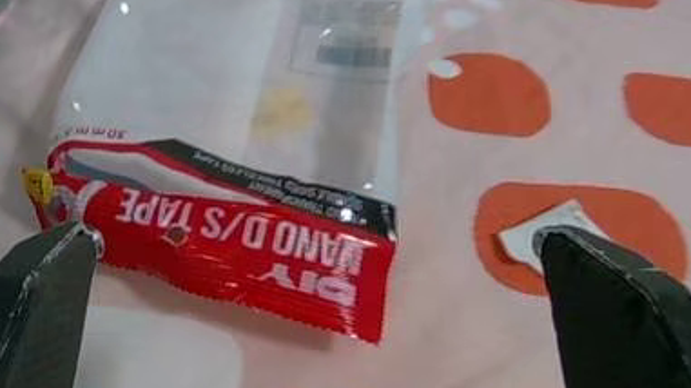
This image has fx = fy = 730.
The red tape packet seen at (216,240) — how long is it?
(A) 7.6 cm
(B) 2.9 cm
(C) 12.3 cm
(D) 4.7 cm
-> (C) 12.3 cm
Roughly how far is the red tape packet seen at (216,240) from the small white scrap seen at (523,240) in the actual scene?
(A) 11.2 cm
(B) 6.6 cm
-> (A) 11.2 cm
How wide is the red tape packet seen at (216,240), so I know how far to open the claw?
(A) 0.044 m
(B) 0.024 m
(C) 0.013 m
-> (A) 0.044 m
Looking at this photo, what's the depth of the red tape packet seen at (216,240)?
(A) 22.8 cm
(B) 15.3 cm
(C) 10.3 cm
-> (A) 22.8 cm
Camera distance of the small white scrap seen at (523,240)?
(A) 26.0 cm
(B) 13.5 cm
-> (A) 26.0 cm
